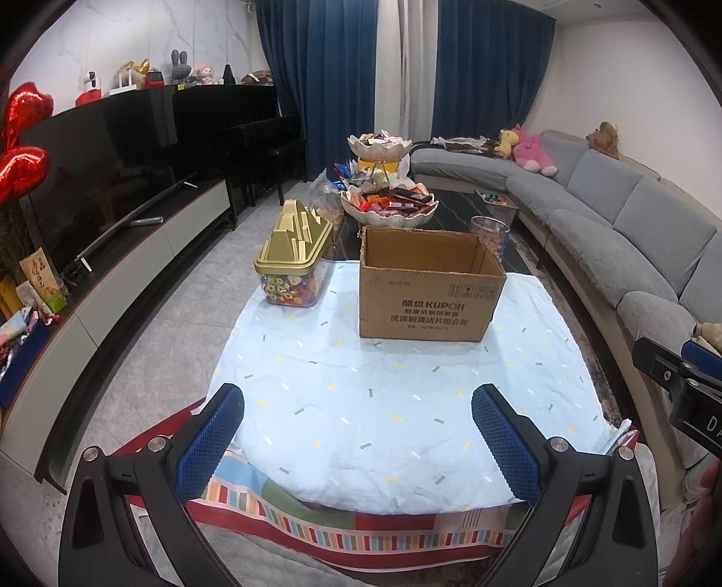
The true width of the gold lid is 4.1 inches.
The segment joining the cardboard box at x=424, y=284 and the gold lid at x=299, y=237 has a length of 10.4 inches.
